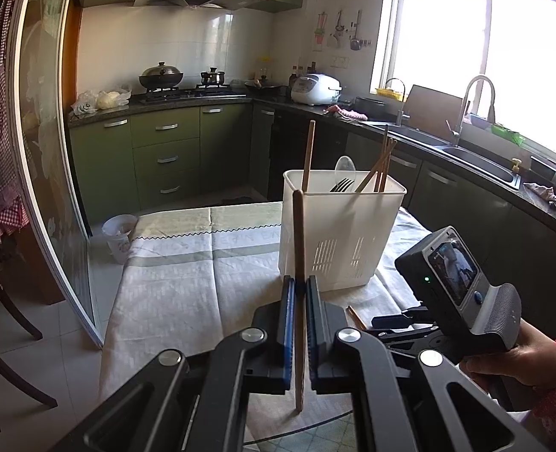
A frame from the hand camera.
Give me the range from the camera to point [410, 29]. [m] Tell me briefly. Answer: Seen from the camera, point [410, 29] lies at a depth of 1.23 metres.
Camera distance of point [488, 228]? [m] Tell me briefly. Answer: The z-distance from the camera to point [488, 228] is 0.73 metres.
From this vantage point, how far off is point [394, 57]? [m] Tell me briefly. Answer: Point [394, 57] lies at roughly 1.42 metres from the camera.
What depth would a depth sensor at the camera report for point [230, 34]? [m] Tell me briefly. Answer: The camera sees point [230, 34] at a depth of 1.82 metres.
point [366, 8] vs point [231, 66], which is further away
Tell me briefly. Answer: Given point [366, 8] and point [231, 66], the farther one from the lens is point [231, 66].
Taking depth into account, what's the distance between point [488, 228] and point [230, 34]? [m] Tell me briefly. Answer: As the crow flies, point [488, 228] to point [230, 34] is 2.33 metres.
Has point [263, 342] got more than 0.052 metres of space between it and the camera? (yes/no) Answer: Yes.
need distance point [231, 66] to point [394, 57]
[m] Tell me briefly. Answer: The Euclidean distance from point [231, 66] to point [394, 57] measures 1.37 metres.
